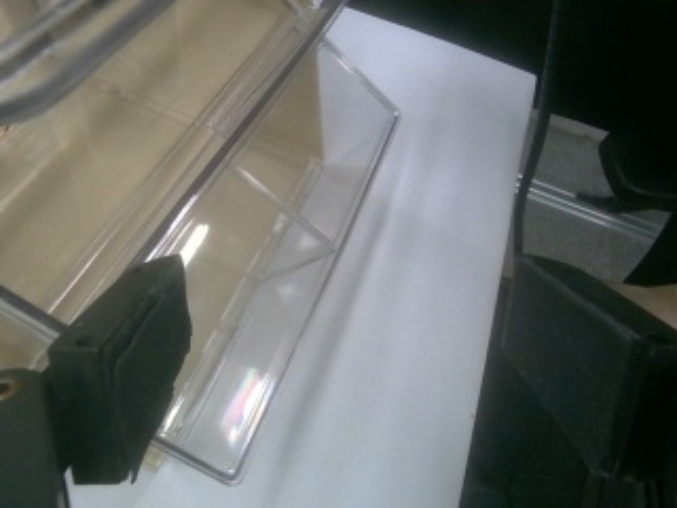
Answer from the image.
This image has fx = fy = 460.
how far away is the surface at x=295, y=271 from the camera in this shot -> About 336 mm from the camera.
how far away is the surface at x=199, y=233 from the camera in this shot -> About 331 mm from the camera.
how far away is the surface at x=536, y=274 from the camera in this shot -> About 79 mm from the camera.
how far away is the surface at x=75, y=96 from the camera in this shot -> About 207 mm from the camera.
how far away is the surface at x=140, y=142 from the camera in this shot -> About 204 mm from the camera.
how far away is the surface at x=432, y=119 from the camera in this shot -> About 452 mm from the camera.
